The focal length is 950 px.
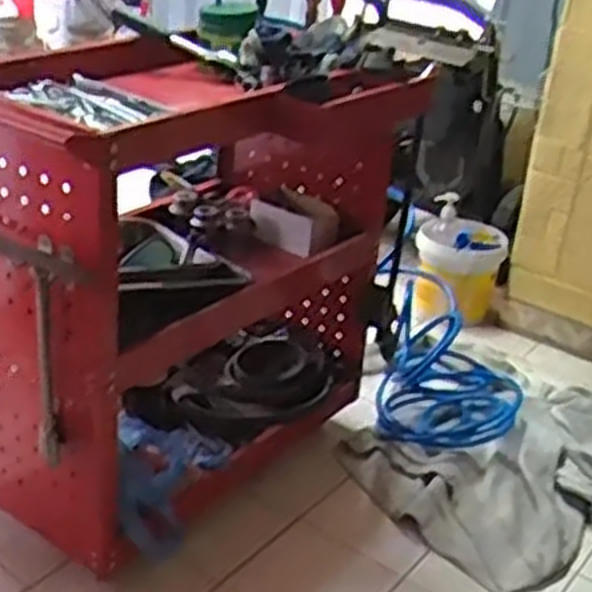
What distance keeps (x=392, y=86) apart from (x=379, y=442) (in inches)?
27.35

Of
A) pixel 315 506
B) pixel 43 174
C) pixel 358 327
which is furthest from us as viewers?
pixel 358 327

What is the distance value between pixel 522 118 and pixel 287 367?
939mm

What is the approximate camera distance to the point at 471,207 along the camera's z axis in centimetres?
266.2

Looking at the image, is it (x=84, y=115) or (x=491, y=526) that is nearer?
(x=84, y=115)

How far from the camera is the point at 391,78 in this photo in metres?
1.505

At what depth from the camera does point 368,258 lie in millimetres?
1739

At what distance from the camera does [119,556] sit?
1389 millimetres

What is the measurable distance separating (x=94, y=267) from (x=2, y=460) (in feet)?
1.435

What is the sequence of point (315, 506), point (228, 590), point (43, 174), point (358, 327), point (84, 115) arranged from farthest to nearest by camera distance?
point (358, 327), point (315, 506), point (228, 590), point (84, 115), point (43, 174)

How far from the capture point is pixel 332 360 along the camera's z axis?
1.870 meters

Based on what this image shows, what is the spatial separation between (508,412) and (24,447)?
0.952 m

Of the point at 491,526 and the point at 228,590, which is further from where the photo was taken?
the point at 491,526

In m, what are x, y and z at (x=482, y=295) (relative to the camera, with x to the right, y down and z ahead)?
(0.469, -0.002, 2.456)

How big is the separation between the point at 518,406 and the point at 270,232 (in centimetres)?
59.0

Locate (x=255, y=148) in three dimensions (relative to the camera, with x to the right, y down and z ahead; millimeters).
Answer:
(-77, -277, 1790)

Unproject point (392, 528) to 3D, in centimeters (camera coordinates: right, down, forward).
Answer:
(16.4, 39.7, 164.3)

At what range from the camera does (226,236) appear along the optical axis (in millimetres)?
1737

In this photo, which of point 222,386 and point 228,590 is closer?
point 228,590

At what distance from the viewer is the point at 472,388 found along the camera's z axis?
2.005 metres

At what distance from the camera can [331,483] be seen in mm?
1706

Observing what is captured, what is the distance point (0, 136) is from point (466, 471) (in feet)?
3.485

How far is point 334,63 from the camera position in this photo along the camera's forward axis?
150.6cm
